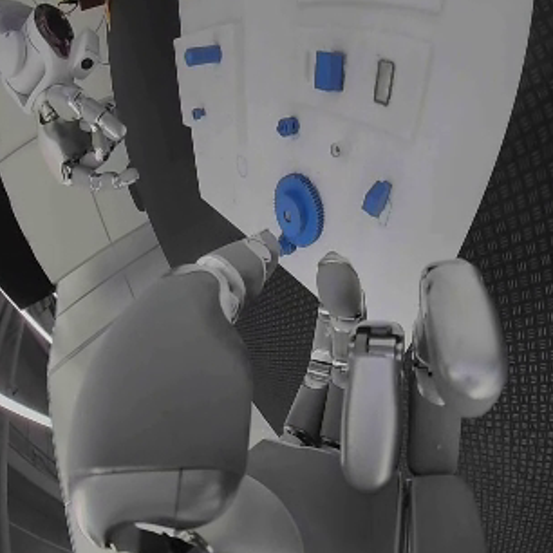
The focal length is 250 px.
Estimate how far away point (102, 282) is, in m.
2.134
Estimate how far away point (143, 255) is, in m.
2.281
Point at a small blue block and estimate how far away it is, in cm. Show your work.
Position in the image: (331, 65)
Edges: (329, 53), (329, 91)
Size in the image = 91 - 53 = 38 px
Real size ≈ 2.1 cm
Depth = focal length · real size / size in the image = 250 · 2.1 / 38 = 13.8 cm
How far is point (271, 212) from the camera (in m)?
0.285
